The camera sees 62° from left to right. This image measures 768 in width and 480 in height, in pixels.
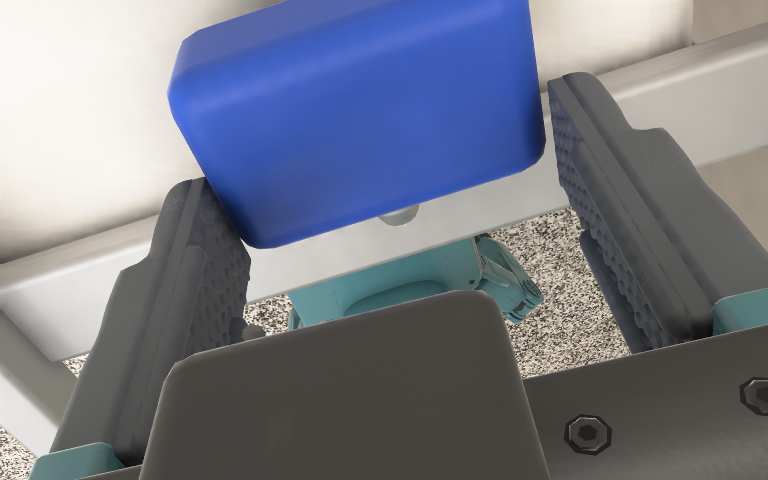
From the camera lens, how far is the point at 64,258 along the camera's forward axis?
20.1 cm

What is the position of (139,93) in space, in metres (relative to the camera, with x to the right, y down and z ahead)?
(-0.069, -0.042, 0.183)

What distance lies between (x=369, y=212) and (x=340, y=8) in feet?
0.153

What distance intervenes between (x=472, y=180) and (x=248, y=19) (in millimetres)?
63

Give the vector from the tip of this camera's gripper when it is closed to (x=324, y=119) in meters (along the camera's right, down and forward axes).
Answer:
(-0.013, -0.010, -0.020)

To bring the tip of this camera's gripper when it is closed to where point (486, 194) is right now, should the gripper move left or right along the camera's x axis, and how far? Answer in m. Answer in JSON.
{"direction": "right", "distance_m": 0.032}

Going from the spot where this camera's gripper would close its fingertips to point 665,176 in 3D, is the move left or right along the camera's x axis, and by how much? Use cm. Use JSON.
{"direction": "right", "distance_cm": 4.6}

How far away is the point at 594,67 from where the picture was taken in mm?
198

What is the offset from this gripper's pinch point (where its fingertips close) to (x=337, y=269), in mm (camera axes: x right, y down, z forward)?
(-16, 25, 58)

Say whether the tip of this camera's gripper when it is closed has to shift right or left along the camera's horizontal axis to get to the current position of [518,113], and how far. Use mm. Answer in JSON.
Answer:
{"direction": "right", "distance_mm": 29}

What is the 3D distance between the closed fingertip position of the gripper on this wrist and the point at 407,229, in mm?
53

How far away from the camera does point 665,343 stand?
10.0cm

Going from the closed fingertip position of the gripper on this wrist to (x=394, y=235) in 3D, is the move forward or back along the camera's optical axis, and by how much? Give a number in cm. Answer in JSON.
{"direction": "forward", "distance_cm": 5.2}

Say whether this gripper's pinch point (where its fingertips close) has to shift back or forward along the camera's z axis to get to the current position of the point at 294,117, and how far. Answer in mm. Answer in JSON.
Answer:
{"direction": "back", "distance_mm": 21}

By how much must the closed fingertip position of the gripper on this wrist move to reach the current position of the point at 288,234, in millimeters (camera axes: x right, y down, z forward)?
(-24, 14, -2)

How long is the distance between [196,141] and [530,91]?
73 millimetres

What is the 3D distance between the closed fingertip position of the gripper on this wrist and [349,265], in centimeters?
6.3

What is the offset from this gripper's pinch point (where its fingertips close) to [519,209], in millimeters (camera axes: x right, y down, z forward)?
(44, 5, 53)

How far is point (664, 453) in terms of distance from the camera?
2.47 inches

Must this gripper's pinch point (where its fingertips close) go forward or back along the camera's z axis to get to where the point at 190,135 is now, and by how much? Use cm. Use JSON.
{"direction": "back", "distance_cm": 2.0}
